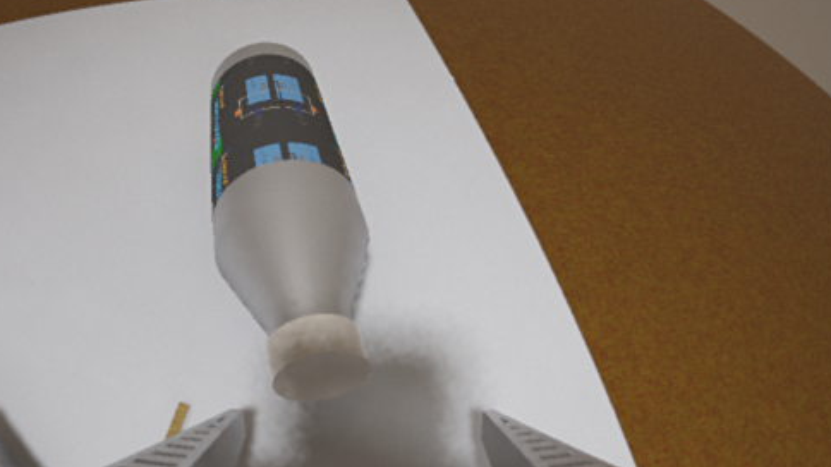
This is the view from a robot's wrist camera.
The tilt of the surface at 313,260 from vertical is 63°.
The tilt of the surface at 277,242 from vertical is 61°.
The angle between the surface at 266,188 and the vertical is 76°.
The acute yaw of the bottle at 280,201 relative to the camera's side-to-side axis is 72°.
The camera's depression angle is 45°.
